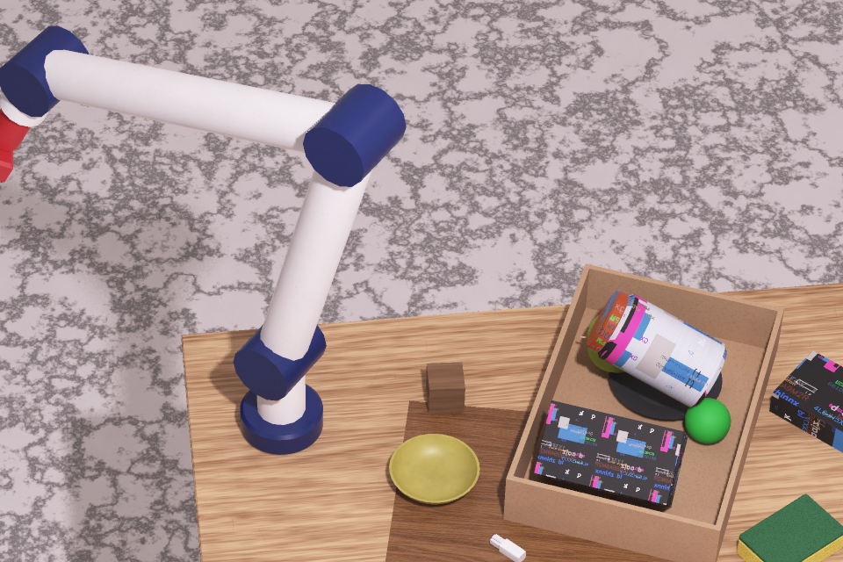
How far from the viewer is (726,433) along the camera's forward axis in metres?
3.25

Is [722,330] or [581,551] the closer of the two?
[581,551]

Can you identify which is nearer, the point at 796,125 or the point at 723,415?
the point at 723,415

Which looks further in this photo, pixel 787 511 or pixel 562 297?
pixel 562 297

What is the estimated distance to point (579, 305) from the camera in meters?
3.36

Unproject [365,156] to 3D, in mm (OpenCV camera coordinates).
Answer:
(-60, -133, 2811)

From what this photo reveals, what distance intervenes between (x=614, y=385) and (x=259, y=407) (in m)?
0.45

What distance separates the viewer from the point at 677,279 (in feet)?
15.49

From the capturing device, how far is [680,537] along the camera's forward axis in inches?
122.27

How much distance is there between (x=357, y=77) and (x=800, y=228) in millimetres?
911

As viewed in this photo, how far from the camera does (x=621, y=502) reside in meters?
3.10

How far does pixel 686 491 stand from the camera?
10.536 feet

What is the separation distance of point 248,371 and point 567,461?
39.8 cm

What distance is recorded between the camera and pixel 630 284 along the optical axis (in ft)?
11.07

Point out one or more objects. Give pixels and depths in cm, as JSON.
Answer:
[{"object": "box", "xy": [611, 453], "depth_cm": 314.9}, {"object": "plug", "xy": [508, 548], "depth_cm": 313.0}]

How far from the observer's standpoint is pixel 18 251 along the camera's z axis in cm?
473.8

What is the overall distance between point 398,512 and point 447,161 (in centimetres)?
181.9

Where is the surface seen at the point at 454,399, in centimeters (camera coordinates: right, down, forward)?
(4.1, 14.8, 328.1)
